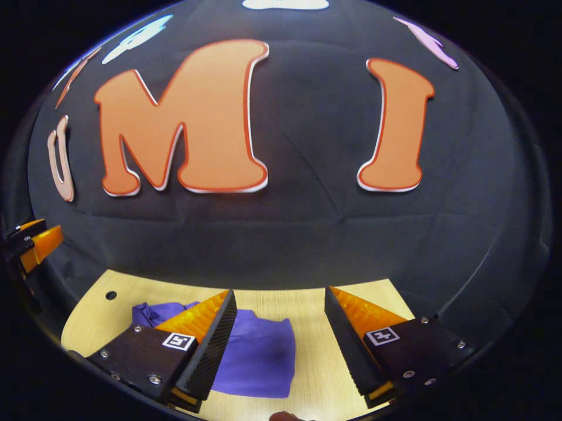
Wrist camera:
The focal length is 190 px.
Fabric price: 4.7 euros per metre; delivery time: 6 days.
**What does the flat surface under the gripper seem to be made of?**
Light wood or wood-effect board

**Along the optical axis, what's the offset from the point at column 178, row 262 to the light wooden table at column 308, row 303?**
About 2.6 inches further away.

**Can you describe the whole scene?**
A black gripper with orange inner pads reaches over a pale wooden surface where a piece of purple fabric lies. Behind it hangs a dark backdrop with big orange letters, including an M and an I, and some paler shapes near the top. The view is strongly curved, with dark edges around it.

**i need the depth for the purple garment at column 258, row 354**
Looks like 11.9 inches.

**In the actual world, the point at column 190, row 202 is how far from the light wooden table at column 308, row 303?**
It comes to 17.7 inches.

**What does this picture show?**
A wide-angle view shows a two-fingered gripper over a light wooden surface with a purple cloth on it, in front of a dark backdrop with large orange letters.

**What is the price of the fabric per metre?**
The fabric costs 4.7 euros per metre.

